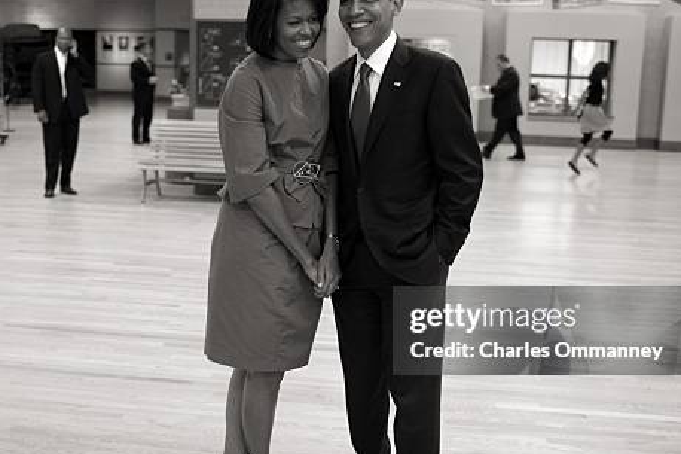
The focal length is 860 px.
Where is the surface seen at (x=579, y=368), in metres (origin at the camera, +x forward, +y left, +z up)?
(3.03, -0.83, -0.49)

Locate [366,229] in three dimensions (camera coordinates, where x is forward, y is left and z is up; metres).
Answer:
(2.69, -0.08, -0.01)

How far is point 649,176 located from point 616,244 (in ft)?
18.7

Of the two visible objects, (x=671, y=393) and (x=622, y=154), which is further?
(x=622, y=154)

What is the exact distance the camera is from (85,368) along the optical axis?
446cm

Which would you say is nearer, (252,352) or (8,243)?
(252,352)

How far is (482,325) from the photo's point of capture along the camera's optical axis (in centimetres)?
285

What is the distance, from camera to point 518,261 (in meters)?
7.32

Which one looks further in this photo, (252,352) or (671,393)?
(671,393)

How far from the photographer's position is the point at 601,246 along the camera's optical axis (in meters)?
8.01

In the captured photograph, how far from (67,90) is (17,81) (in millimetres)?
20106

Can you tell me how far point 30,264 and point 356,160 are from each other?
15.6 feet

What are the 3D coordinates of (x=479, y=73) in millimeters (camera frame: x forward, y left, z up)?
(17632, -2823, 3114)

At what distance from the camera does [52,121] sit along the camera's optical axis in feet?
31.5

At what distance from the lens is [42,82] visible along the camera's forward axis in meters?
9.46

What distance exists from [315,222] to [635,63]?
16155mm

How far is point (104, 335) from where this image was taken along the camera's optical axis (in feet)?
16.5

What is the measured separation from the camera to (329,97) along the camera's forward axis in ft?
9.02

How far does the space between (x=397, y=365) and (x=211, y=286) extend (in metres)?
0.65

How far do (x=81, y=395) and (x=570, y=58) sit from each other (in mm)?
15893

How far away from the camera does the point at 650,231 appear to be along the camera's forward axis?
8.80m

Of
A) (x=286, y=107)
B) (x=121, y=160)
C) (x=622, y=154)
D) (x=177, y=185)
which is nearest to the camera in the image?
(x=286, y=107)

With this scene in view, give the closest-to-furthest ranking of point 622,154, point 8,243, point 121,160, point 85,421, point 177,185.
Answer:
point 85,421 → point 8,243 → point 177,185 → point 121,160 → point 622,154
